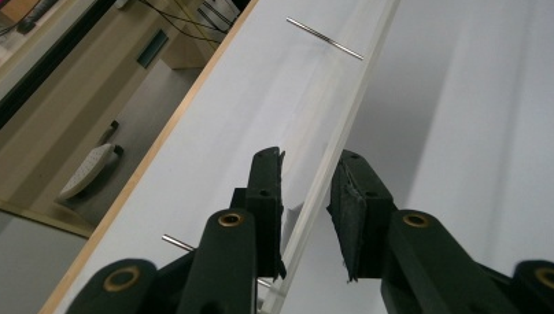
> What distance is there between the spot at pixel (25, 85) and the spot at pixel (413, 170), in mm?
The distance is about 1054 mm.
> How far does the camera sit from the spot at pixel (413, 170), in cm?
The depth is 26.0 cm.
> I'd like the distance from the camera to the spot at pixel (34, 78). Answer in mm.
Roughly 864 mm from the viewpoint.
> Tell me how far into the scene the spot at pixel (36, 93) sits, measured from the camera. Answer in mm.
Somewhere near 1127 mm.
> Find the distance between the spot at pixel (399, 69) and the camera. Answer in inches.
The spot at pixel (399, 69) sits about 12.8 in away.
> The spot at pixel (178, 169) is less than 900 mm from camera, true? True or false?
true
